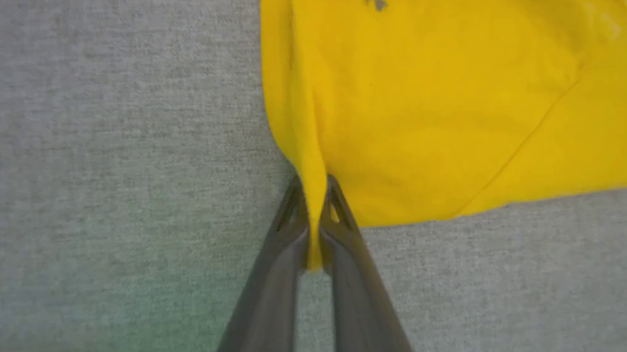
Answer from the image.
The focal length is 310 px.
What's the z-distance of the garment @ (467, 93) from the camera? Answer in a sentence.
I'd say 4.0 inches.
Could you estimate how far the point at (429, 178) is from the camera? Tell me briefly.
Approximately 3.9 inches.
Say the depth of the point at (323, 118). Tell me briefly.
Around 3.7 inches.
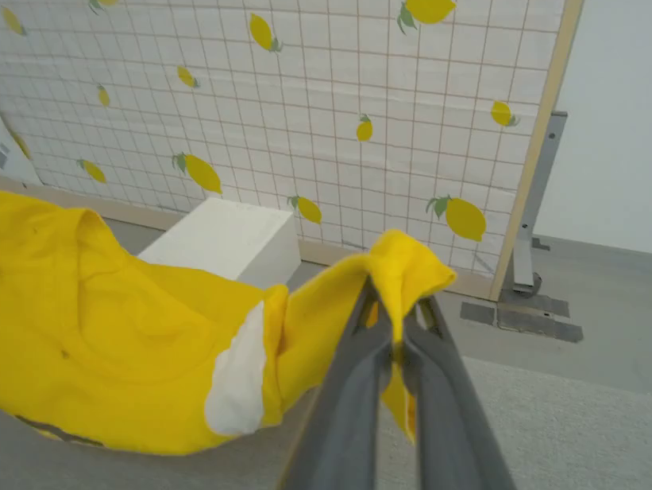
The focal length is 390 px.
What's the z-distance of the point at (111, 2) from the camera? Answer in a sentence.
I'd say 29.6 inches.
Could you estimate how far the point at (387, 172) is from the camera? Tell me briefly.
Approximately 29.0 inches.
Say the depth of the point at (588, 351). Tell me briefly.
Around 27.5 inches.
